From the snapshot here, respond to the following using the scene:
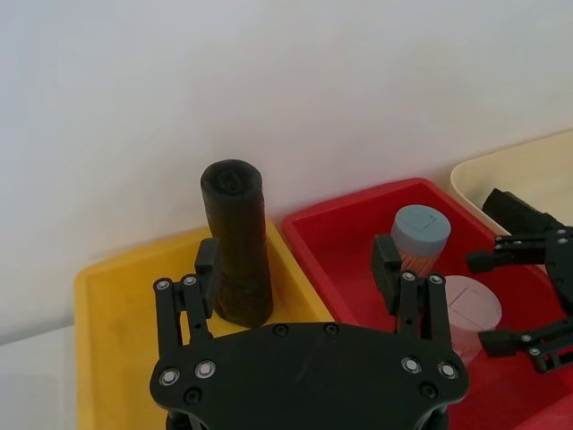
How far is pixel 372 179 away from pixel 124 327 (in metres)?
0.297

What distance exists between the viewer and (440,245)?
0.317 metres

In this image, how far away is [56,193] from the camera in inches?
10.88

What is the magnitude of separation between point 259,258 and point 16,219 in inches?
7.72

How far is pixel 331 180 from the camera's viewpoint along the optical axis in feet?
1.202

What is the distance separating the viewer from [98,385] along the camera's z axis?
24.5cm

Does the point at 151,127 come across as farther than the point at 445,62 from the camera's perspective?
No

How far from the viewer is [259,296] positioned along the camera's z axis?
31.2 cm

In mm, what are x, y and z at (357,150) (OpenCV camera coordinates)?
(73, -66, 357)

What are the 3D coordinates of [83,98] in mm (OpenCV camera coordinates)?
(-139, -81, 241)

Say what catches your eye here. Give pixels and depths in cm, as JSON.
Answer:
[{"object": "yellow bin", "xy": [89, 286], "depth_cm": 30.4}, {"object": "garbage bag", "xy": [238, 243], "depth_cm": 25.6}]

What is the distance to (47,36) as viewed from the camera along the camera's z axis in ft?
0.688

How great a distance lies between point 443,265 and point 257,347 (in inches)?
12.95

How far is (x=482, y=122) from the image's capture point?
40.7 cm

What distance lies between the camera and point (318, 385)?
4.14 inches

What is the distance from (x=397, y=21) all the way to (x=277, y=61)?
109mm

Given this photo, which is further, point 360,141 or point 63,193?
point 360,141

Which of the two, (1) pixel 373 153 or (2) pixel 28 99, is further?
(1) pixel 373 153
